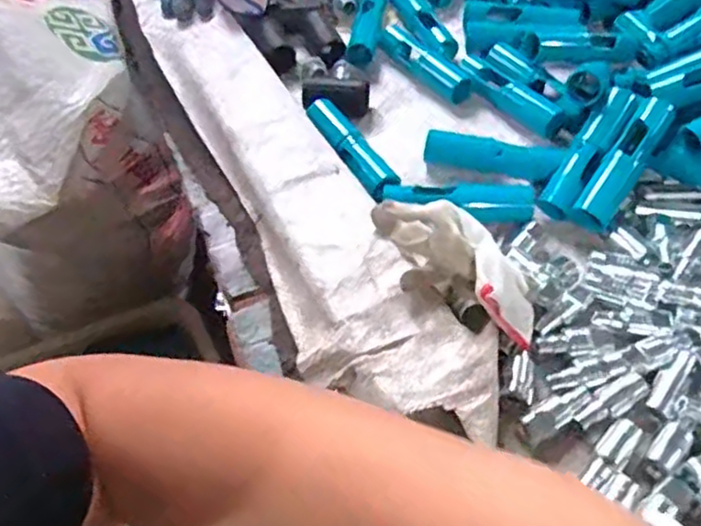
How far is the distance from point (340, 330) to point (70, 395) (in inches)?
7.90

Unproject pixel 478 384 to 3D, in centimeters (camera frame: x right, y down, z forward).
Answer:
(8.0, 7.5, 41.9)

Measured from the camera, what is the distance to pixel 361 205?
0.522 m

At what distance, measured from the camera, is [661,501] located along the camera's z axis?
15.40 inches

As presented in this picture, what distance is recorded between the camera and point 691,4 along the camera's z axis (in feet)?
2.073

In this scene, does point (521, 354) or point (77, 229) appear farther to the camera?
point (77, 229)

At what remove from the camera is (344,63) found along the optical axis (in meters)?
0.677

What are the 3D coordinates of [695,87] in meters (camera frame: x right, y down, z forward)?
(0.284, -0.145, 0.544)

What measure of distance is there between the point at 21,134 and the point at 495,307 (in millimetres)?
433

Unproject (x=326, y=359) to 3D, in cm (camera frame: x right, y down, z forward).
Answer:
(-1.6, 6.4, 44.7)

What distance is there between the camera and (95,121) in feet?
2.075

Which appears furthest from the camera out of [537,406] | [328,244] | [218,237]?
[218,237]

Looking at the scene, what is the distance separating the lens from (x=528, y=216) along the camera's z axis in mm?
539

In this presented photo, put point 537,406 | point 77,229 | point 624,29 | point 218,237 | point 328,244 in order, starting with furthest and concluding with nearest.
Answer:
1. point 77,229
2. point 624,29
3. point 218,237
4. point 328,244
5. point 537,406

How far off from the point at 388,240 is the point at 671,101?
0.895ft

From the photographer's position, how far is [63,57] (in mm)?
626

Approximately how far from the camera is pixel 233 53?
0.645 m

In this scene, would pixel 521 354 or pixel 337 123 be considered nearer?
pixel 521 354

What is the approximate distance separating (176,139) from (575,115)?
377 millimetres

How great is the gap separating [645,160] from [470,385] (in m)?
0.252

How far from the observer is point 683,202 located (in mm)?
537

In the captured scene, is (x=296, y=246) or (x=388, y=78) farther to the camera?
(x=388, y=78)

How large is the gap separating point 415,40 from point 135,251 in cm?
42.2
